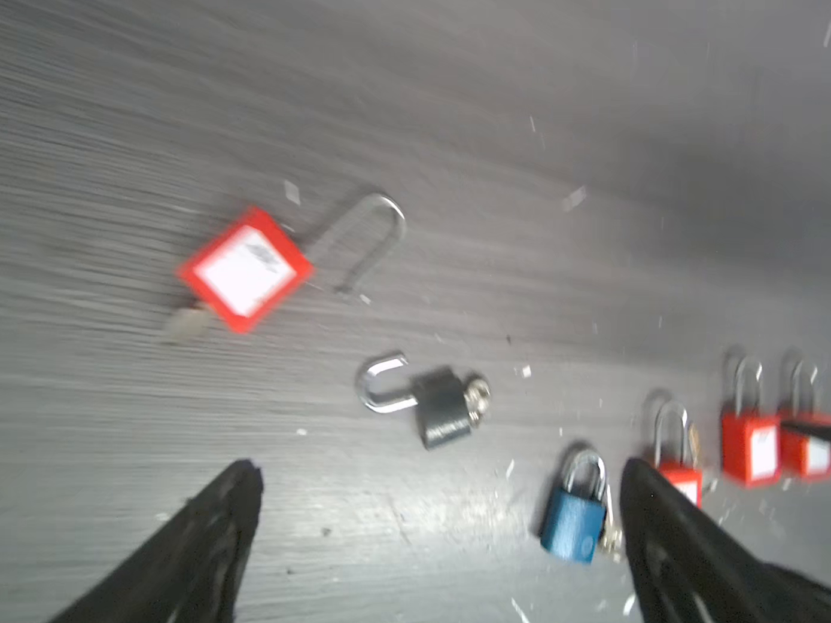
**If the picture loses rows of pixels from its bottom, does the black padlock seen at (449, 400) outlast the blue padlock seen at (577, 515)?
a: yes
b: no**
a

**From the camera's view, does the white label seen at (246, 270) add to the count of things on the gripper's right side?
a: yes
b: no**
b

**Going to the white label seen at (246, 270) after the blue padlock seen at (577, 515), would the gripper head right or left?
a: left
b: right**
a

**Suppose someone mistakenly exchanged the positions of the black padlock seen at (449, 400) and the red padlock seen at (748, 427). Would the red padlock seen at (748, 427) end up on the left or right of the black padlock seen at (449, 400) from this camera's view?
a: right
b: left**
b

**Suppose the white label seen at (246, 270) were placed in the red padlock seen at (748, 427)'s spot. Would it appear larger in the camera image than it does now?
a: yes
b: no**
b

**Seen from the camera, does reaching the red padlock seen at (748, 427) from its left put the hand between the black padlock seen at (449, 400) and the red padlock seen at (748, 427)?
a: yes
b: no**
a

